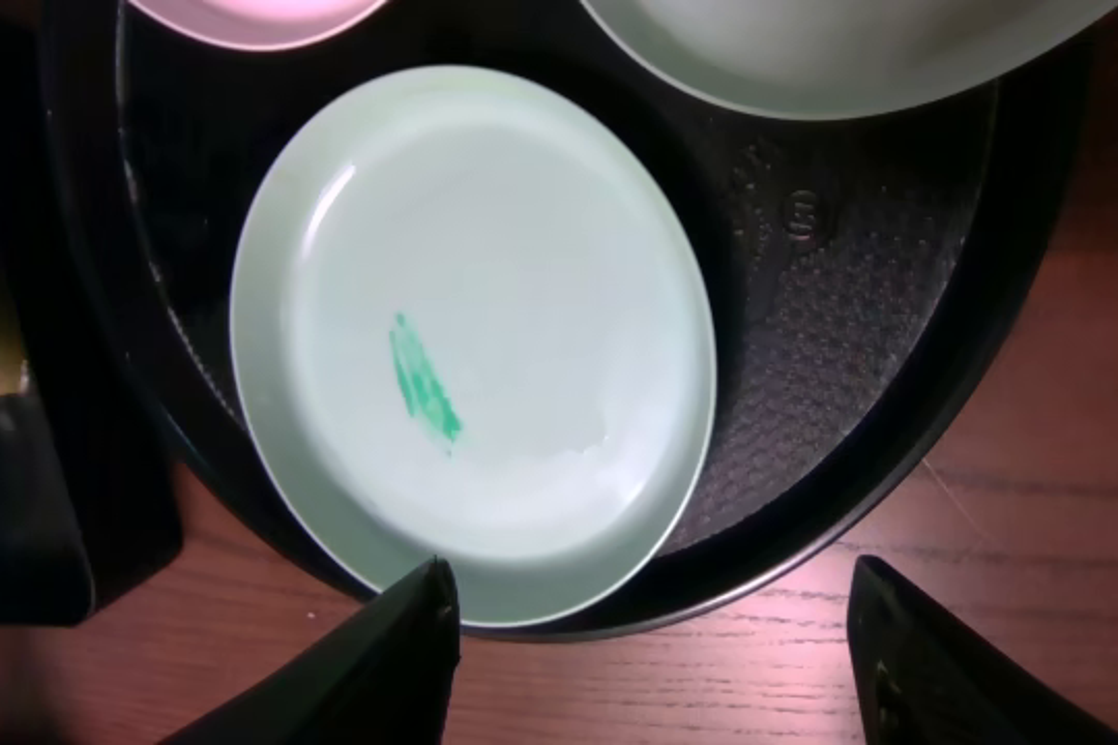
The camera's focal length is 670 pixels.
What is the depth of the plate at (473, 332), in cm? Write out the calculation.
True size ≈ 18.8 cm
Edge pixels: (347, 93), (599, 597)
Apparent size = √((599 - 347)² + (597 - 93)²) = 563 px
Depth = focal length × true size / apparent size = 670 × 18.8 / 563 = 22.4 cm
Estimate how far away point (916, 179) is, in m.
0.18
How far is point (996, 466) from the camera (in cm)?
19.3
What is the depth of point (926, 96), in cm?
16.6
